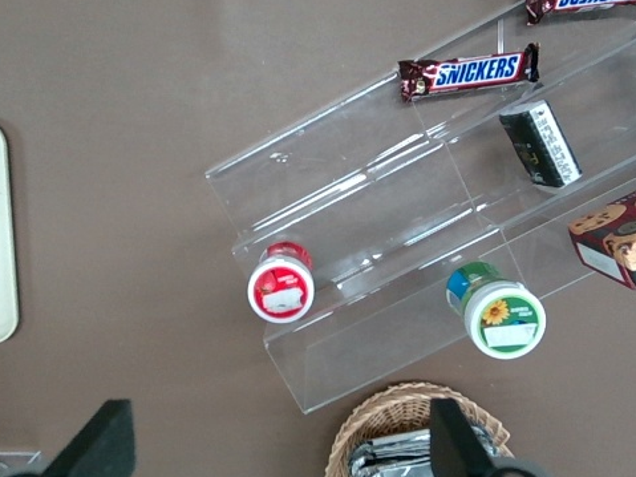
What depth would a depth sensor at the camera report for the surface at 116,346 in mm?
605
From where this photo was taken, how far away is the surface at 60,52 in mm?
540
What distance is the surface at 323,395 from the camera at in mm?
496
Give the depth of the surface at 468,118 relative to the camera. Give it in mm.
545
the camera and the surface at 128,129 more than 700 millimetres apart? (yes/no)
no
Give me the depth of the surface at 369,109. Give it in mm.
547
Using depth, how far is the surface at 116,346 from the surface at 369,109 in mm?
387
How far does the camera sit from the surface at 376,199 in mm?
569
